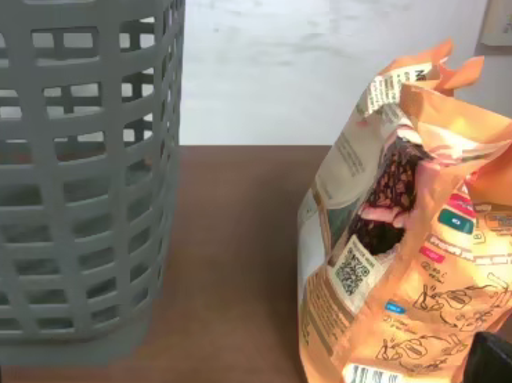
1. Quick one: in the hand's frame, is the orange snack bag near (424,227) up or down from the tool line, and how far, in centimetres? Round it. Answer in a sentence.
The up/down move of the end effector in its own frame that lines it up with the orange snack bag near (424,227) is 3 cm down.
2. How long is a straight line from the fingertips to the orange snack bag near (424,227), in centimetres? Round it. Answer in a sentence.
The orange snack bag near (424,227) sits 14 cm from the gripper's fingertips.
